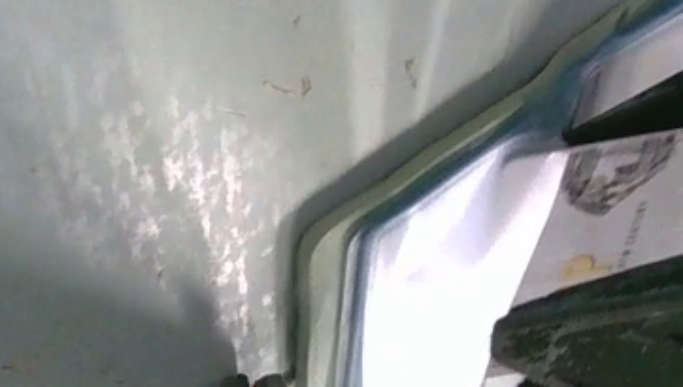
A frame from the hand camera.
Prompt: Depth of the surface at (323,8) from the viewer? No need to be exact.
Response: around 0.11 metres

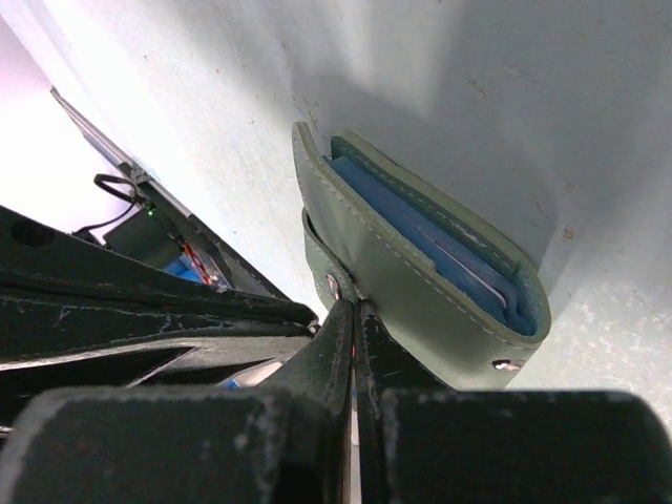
Prompt: Depth of the surface at (149,126) from the viewer? No need to be exact.
Response: around 0.30 metres

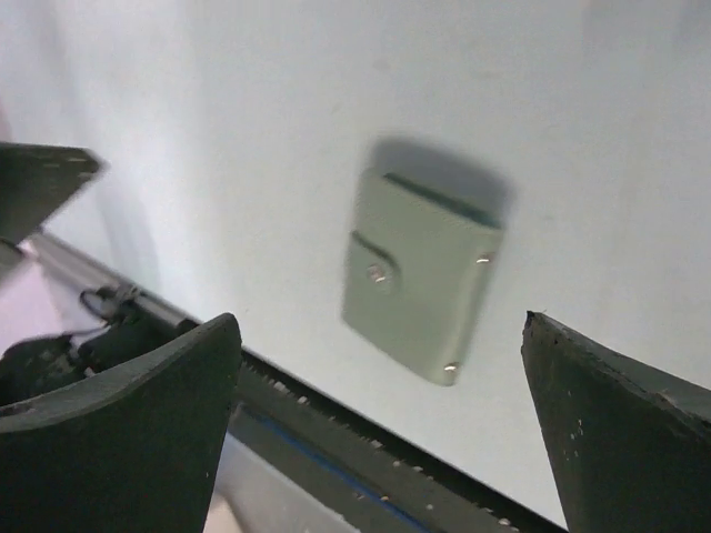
Prompt: Depth of the surface at (130,66) from the viewer? No need to be exact.
Response: around 0.37 metres

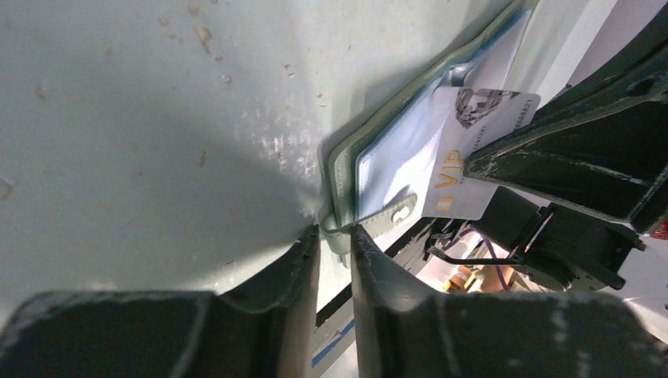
Prompt: Depth of the surface at (246,211) from the viewer? No need to be exact.
Response: around 0.11 metres

